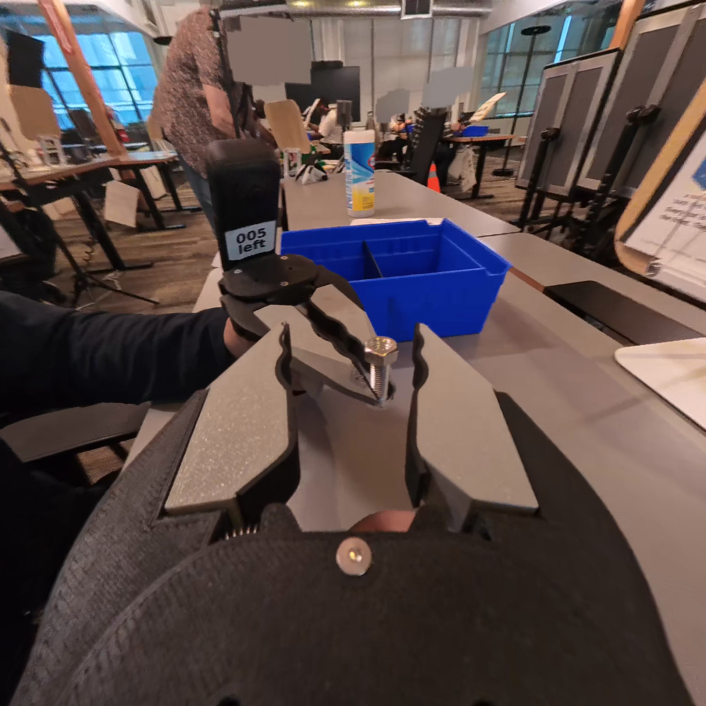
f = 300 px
Report the depth value at the point at (160,460). I need it in millimeters. 70 millimetres
How much more depth does the point at (528,245) have than the point at (126,499) (millimeters)? 607 millimetres
Can you measure the point at (563,325) to the point at (126,499) (millimeters)? 502 millimetres
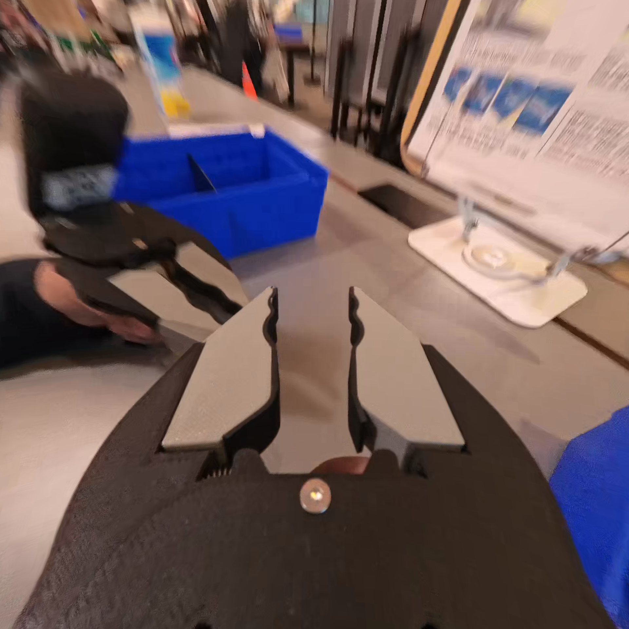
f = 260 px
Report the depth value at the point at (523,51). I need it in millimeters. 243 millimetres
Can you measure the point at (554,4) to the point at (93,391) (millimeters)? 522 millimetres
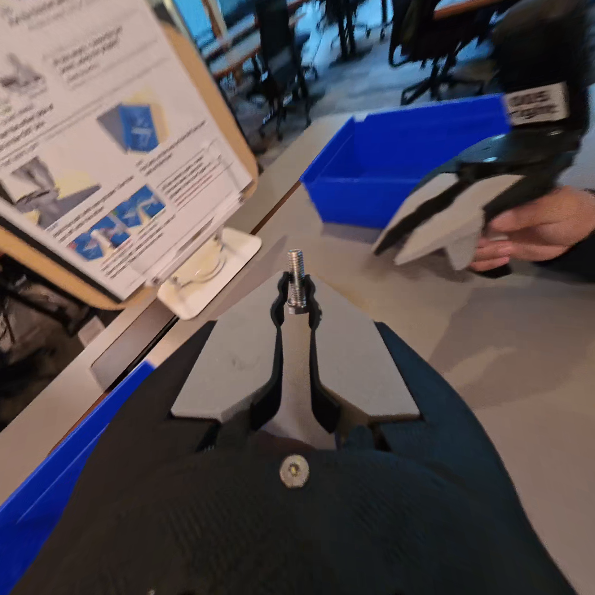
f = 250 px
Report the depth value at the point at (318,406). I need it in millimeters. 74 millimetres
Can you measure the point at (156,335) to the point at (420,18) (millimeters)? 2404 millimetres
